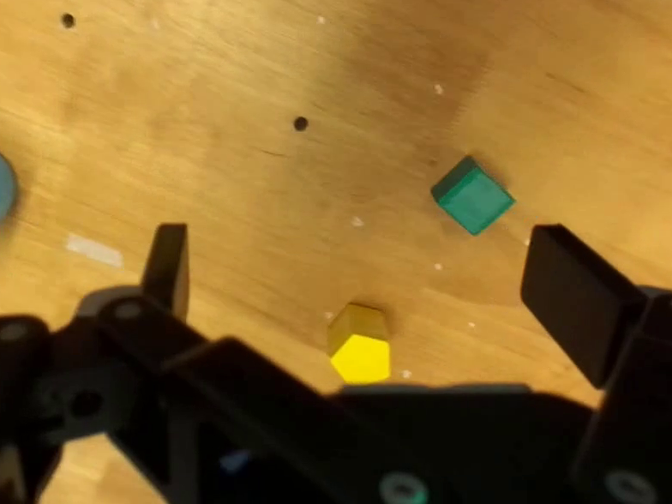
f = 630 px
(1) Would a 8 cm slot accommodate the block @ (471, 196) widthwise? Return a boolean.
Solution: true
(2) Please tell me the depth of the block @ (471, 196) as seen from the camera. [cm] Digits only.
Solution: 37.4
